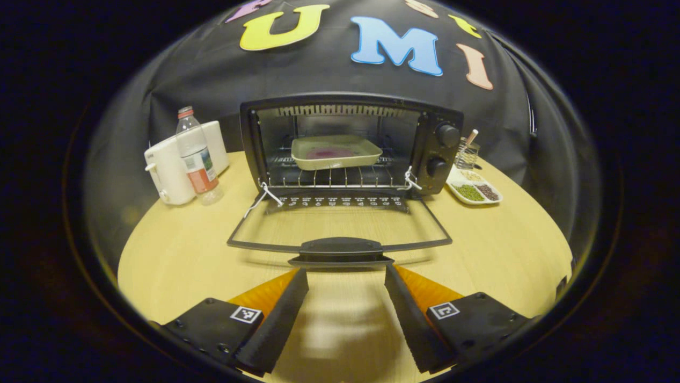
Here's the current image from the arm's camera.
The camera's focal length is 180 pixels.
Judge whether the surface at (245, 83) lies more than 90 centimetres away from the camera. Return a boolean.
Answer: false
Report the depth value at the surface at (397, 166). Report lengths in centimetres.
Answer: about 31.6 centimetres
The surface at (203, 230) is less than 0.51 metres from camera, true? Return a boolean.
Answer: true
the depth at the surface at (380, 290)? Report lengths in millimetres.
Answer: about 163 millimetres
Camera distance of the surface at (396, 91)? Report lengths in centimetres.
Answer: about 47.2 centimetres
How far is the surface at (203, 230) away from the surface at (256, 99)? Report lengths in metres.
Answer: about 0.277 metres
